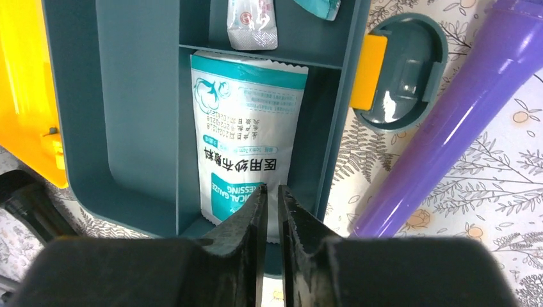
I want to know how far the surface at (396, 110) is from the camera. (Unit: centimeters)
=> roughly 12.4 cm
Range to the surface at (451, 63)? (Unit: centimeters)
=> roughly 19.9 cm
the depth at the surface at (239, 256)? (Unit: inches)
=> roughly 2.8 in
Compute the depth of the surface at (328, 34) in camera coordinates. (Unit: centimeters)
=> roughly 12.4 cm
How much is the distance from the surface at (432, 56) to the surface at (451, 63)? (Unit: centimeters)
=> roughly 10.6 cm
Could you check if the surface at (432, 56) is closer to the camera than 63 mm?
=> no
